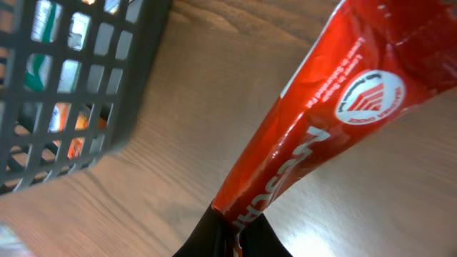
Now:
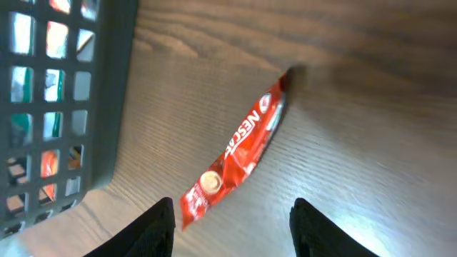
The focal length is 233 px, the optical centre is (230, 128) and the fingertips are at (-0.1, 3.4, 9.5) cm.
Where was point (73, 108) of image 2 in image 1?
[114, 65]
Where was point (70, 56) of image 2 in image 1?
[121, 14]
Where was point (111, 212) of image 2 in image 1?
[121, 178]
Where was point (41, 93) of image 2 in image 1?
[92, 45]
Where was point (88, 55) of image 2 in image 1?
[133, 17]
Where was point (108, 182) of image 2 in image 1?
[121, 148]
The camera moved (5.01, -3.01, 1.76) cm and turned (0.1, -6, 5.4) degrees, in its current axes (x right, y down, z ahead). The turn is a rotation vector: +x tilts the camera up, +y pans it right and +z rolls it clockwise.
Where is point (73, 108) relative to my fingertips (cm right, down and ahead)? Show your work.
In image 1: (114, 65)
Lens distortion: small
Without the rotation = (114, 65) rotated by (-0.1, 6, -5.4) degrees = (138, 78)
Shift in x = 138 − 73 = 65 px
Pixels from centre = 138 − 230 = -92 px
Depth = (focal length × move right − pixels from centre × move ahead) ÷ shift = (233 × 5.01 − (-92) × 1.76) ÷ 65 = (1167.33 − (-161.92)) ÷ 65 = 1329.25 ÷ 65 = 20.4 cm
Right of the camera ≈ -13.9 cm
Down from the camera ≈ -1.8 cm
From the fingertips = (right, down, depth) − fingertips = (-13.9, -1.8, 20.4) − (-0.1, 3.4, 9.5) = (-13.8, -5.2, 10.9) cm
Between the fingers? no
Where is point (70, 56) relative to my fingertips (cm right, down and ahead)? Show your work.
In image 1: (121, 14)
Lens distortion: small
Without the rotation = (121, 14) rotated by (-0.1, 6, -5.4) degrees = (140, 29)
Shift in x = 140 − 70 = 70 px
Pixels from centre = 140 − 230 = -90 px
Depth = (focal length × move right − pixels from centre × move ahead) ÷ shift = (233 × 5.01 − (-90) × 1.76) ÷ 70 = (1167.33 − (-158.4)) ÷ 70 = 1325.73 ÷ 70 = 18.9 cm
Right of the camera ≈ -13.2 cm
Down from the camera ≈ -6.0 cm
From the fingertips = (right, down, depth) − fingertips = (-13.2, -6.0, 18.9) − (-0.1, 3.4, 9.5) = (-13.1, -9.4, 9.4) cm
Between the fingers? no
